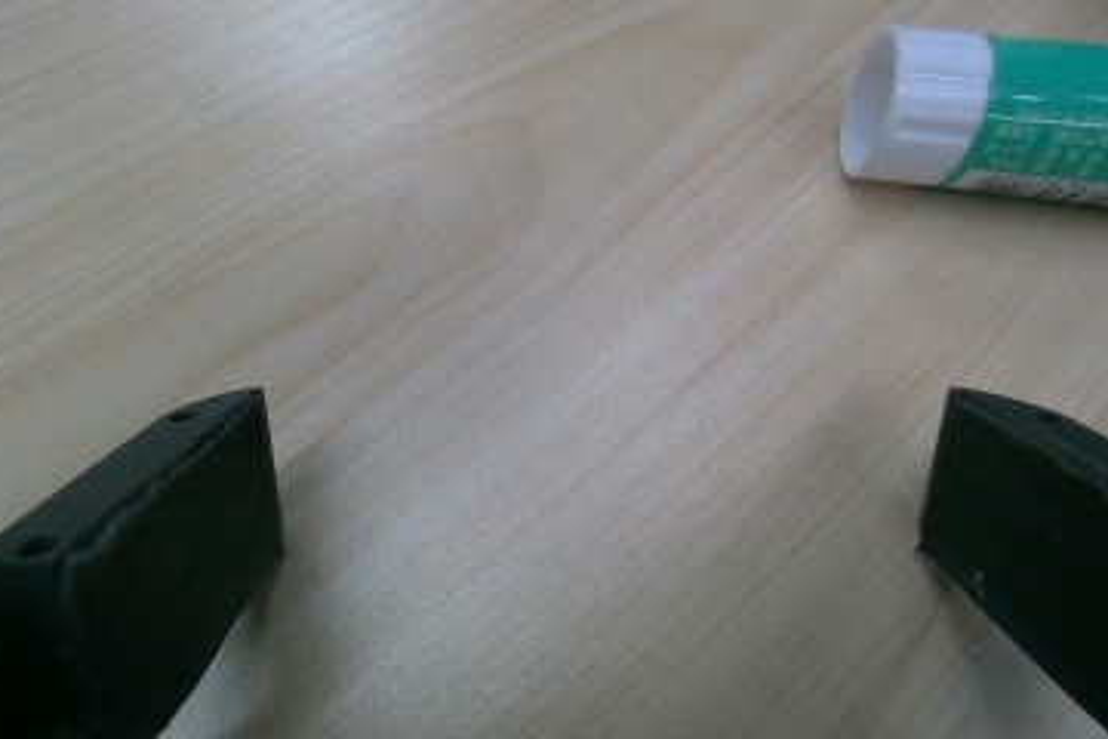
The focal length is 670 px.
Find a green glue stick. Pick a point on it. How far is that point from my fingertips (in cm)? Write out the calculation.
Where the fingertips would meet: at (589, 414), depth ≈ 11.4 cm
Green glue stick: at (983, 115), depth ≈ 10.8 cm
Ahead = object depth - fingertip depth = 10.8 - 11.4 = -0.6 cm
Right of the fingertips ≈ 6.4 cm
Down from the fingertips ≈ -4.9 cm
Distance = sqrt(ahead^2 + right^2 + down^2) = sqrt((-0.6)^2 + 6.4^2 + (-4.9)^2) = 8.1 cm
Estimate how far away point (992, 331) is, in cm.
11.5
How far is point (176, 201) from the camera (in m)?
0.127
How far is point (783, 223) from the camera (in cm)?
12.5
